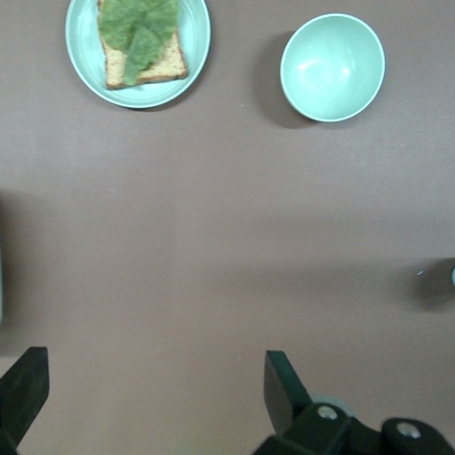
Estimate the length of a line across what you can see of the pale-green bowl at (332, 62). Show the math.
Physical span ≈ 13.6 cm
Edges: (281, 67), (384, 67)
Span in pixels = 384 − 281 = 103 px
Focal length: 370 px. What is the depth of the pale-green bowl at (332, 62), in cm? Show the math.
Distance from the camera = focal length × physical span ÷ span in pixels = 370 × 13.6 ÷ 103 = 48.9 cm
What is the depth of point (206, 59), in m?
0.530
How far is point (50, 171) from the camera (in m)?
0.561
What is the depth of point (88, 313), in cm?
59.6
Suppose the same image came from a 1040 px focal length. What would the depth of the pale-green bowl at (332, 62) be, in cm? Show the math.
Distance from the camera = focal length × physical span ÷ span in pixels = 1040 × 13.6 ÷ 103 = 137.3 cm
